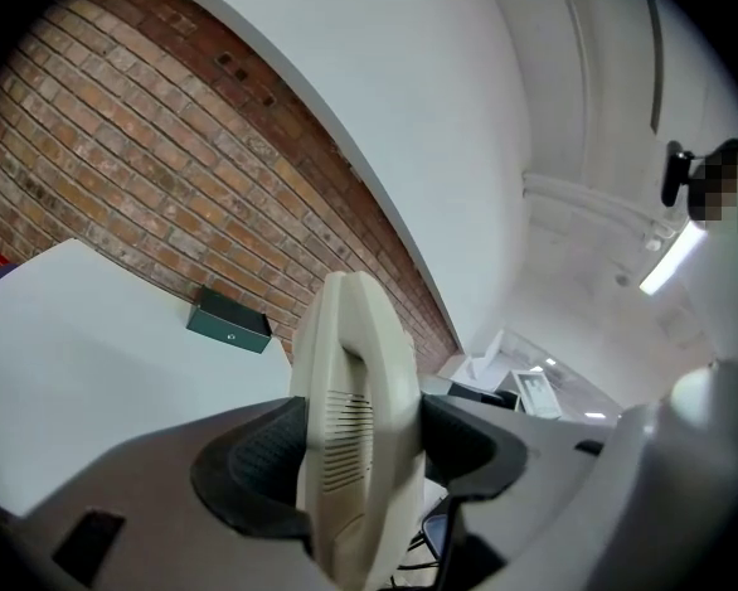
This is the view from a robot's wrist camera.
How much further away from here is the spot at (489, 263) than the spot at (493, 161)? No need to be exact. 60 centimetres
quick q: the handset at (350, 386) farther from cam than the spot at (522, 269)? Nope
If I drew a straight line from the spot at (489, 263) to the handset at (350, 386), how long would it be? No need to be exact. 177 centimetres
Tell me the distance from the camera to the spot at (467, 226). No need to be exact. 100 centimetres
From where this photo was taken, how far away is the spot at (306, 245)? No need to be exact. 66 centimetres
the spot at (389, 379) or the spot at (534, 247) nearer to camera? The spot at (389, 379)
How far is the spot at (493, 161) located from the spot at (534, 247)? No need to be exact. 201 centimetres
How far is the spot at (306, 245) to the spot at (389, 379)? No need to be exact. 66 centimetres
